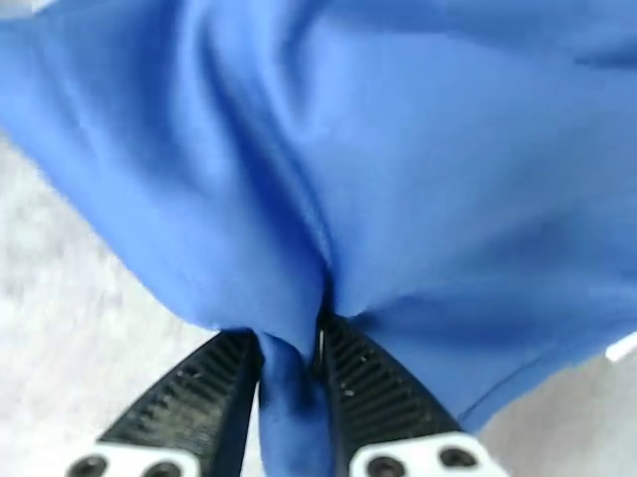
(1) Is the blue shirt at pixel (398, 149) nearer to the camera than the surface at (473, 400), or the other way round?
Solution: The blue shirt at pixel (398, 149)
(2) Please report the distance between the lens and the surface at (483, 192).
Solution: Approx. 13 centimetres
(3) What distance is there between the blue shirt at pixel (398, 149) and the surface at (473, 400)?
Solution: Approx. 9 centimetres
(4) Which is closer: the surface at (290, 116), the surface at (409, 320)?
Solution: The surface at (290, 116)
